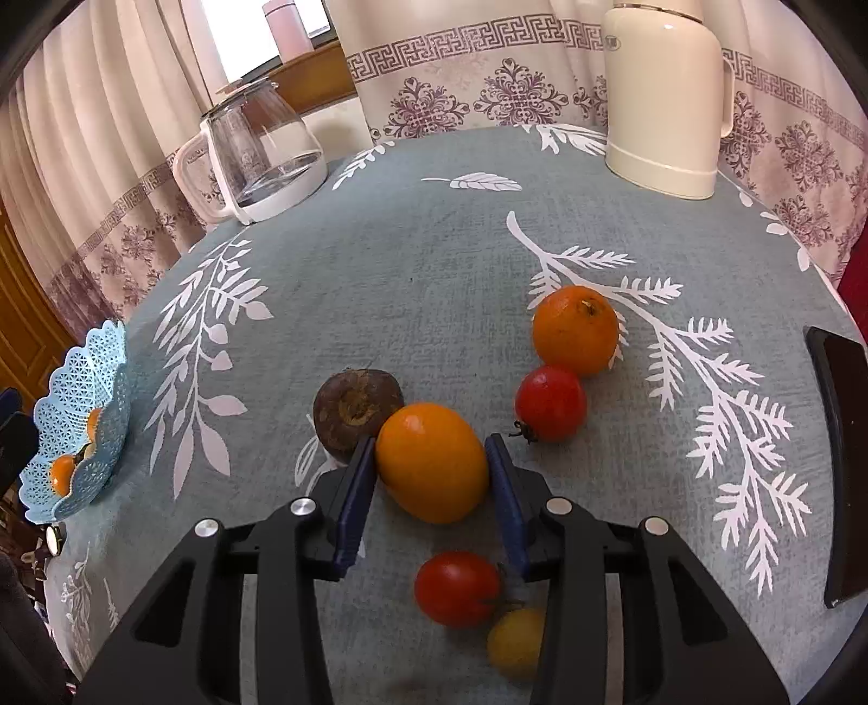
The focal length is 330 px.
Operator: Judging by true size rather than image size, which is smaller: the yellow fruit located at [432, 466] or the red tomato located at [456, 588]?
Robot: The red tomato.
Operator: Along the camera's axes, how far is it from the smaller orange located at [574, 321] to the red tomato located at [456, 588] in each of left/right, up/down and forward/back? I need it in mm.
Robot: 49 mm left, 83 mm down, 41 mm back.
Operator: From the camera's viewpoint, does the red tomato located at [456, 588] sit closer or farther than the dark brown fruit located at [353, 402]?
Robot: Closer.
